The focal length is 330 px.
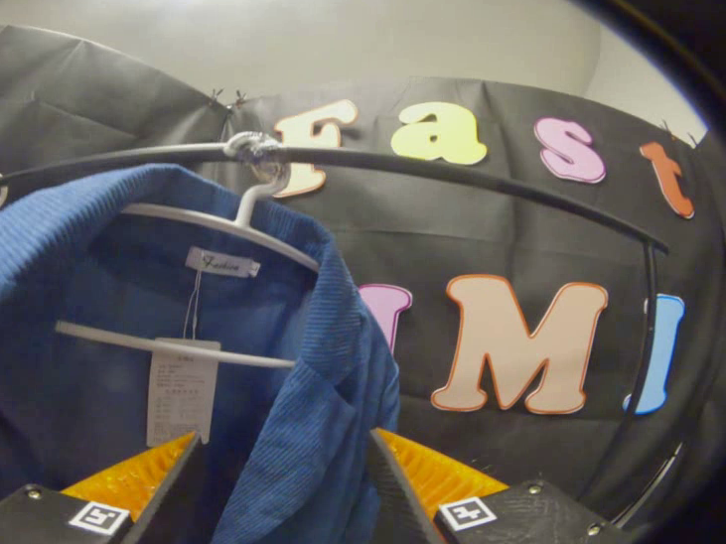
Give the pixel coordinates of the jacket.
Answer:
(82, 339)

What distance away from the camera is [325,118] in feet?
2.817

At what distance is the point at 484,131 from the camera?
0.721 m

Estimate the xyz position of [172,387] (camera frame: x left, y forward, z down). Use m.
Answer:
(0.105, 0.142, 0.073)

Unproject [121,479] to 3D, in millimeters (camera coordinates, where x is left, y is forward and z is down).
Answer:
(77, 61, 81)

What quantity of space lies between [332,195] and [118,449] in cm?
74.2

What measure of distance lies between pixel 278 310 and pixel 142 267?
0.124m

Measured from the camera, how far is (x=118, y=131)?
0.594 meters

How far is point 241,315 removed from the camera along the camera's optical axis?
22.4 centimetres

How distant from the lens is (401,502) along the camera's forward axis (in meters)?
0.079

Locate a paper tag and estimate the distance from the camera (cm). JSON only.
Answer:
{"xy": [182, 393], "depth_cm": 14.7}

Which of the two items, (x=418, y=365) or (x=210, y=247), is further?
(x=418, y=365)

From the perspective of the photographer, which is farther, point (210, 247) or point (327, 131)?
point (327, 131)

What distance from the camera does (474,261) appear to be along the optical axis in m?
0.620

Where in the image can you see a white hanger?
[203,221]

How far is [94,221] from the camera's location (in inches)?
3.93

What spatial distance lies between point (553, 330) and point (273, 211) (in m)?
0.570

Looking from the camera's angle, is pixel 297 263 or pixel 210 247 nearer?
pixel 210 247

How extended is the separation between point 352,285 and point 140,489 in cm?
22.3

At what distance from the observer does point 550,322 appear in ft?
1.772
